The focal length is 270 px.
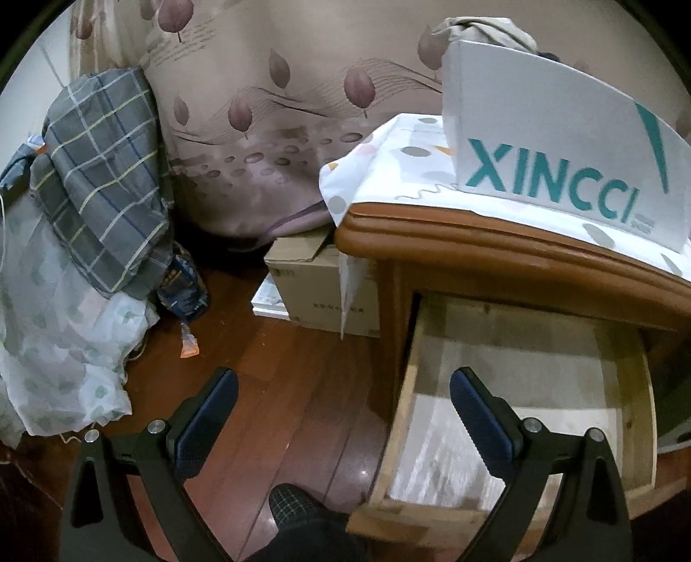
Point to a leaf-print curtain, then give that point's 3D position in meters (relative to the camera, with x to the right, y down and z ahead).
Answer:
[281, 108], at (-0.130, -0.381, 0.441)

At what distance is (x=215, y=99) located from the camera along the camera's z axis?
42.8 centimetres

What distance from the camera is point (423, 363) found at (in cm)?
32.2

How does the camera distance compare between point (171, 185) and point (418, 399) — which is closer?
point (418, 399)

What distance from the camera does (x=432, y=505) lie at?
205 millimetres

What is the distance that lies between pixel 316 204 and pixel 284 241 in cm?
11.4

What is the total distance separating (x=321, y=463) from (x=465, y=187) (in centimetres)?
54.0

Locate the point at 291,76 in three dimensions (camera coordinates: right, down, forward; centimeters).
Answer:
(-10.1, -41.2, 37.3)

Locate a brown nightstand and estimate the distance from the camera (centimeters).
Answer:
[475, 255], 14.9 centimeters

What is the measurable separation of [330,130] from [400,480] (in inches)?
23.05

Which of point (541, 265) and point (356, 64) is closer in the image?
point (541, 265)

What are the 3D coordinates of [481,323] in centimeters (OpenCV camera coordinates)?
(19.7, 4.2, 34.6)

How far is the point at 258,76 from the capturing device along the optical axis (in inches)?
15.25

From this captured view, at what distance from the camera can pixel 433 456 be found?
244 mm

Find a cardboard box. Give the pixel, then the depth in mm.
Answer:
(319, 285), 568 mm

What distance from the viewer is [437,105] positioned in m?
0.390

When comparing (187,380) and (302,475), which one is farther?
(187,380)

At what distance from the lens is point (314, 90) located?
1.294 ft

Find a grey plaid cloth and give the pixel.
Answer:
(103, 172)

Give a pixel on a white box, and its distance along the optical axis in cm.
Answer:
(539, 143), 12.2 cm

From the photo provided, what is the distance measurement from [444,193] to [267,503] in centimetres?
60.6

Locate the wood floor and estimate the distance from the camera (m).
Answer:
[281,410], 0.562 m

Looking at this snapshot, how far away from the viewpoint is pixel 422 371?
1.031ft
